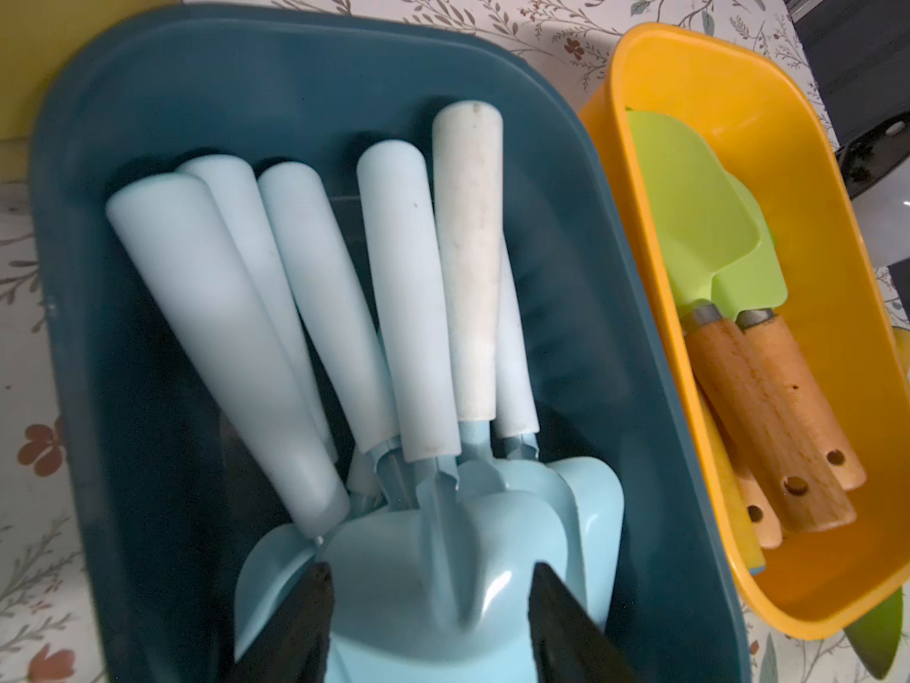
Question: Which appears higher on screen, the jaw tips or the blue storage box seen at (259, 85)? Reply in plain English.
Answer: In the 2D image, the blue storage box seen at (259, 85) appears higher than the jaw tips.

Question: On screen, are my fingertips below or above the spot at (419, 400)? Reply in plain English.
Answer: In the frame, the fingertips are below the spot at (419, 400).

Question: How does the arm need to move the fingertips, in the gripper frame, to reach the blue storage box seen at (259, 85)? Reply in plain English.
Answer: Estimate: 1.9 inches left, 4.0 inches up and 3.0 inches forward.

